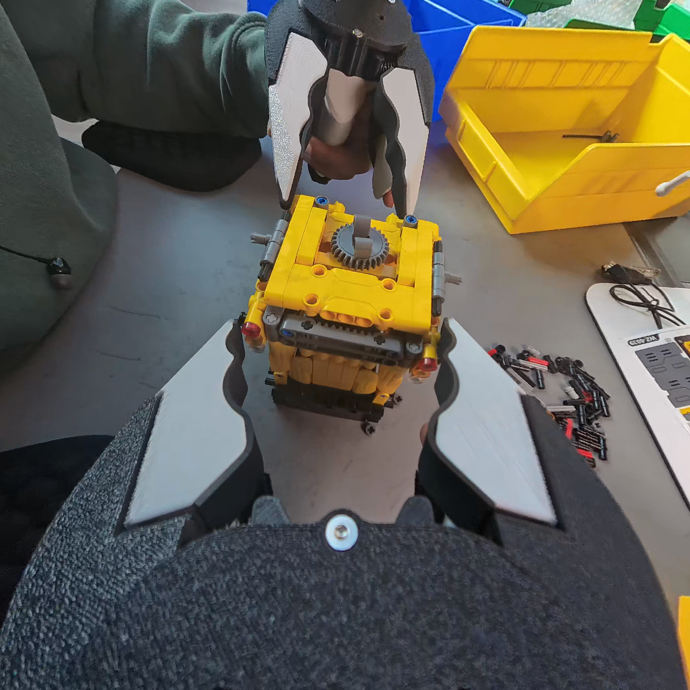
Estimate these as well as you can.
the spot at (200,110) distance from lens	28.5 cm
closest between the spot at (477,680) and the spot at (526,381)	the spot at (477,680)
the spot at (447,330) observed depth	12.2 cm
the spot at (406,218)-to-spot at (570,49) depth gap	19.2 cm
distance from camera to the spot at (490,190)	32.8 cm
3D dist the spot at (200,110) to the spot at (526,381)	39.1 cm
